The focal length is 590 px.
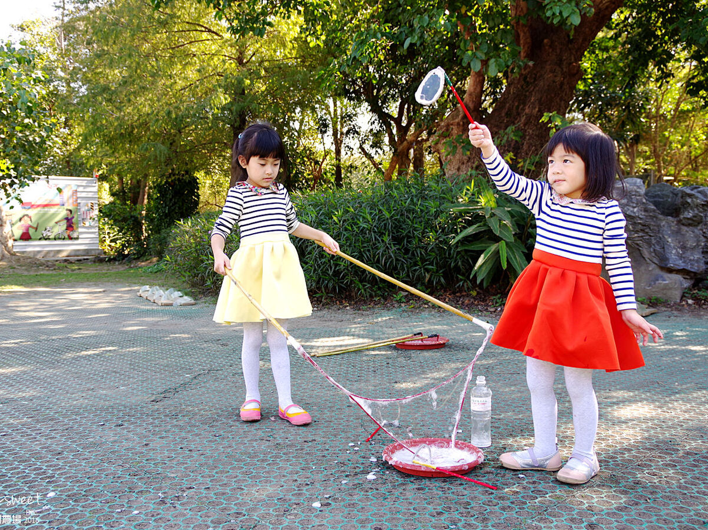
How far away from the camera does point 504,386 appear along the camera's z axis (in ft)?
11.9

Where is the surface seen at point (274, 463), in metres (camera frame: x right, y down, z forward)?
(-0.33, 0.83, 2.47)

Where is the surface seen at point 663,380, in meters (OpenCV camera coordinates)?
(1.95, 0.73, 3.80)

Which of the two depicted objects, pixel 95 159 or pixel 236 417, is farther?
pixel 95 159

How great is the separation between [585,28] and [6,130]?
897 cm

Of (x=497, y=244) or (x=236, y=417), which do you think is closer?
(x=236, y=417)

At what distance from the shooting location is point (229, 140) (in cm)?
1348

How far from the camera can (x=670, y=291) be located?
6836 millimetres

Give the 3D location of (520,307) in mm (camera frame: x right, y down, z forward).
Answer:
(674, 171, 2428)

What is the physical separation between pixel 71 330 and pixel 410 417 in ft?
13.2

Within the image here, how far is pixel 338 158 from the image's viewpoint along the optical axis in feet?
50.8

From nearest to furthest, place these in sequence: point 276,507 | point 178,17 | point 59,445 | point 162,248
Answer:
point 276,507 < point 59,445 < point 178,17 < point 162,248

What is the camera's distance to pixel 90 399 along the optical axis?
341 cm

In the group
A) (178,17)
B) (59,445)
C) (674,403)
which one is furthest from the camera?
(178,17)

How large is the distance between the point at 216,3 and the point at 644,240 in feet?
19.9

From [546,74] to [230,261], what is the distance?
6.51 metres

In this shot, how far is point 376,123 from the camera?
48.1ft

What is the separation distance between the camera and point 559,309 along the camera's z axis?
2267 mm

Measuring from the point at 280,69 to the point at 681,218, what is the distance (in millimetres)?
7991

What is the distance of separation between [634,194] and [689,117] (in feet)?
45.0

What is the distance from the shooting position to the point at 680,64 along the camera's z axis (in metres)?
13.3

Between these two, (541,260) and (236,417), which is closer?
(541,260)

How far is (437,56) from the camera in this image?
31.6ft
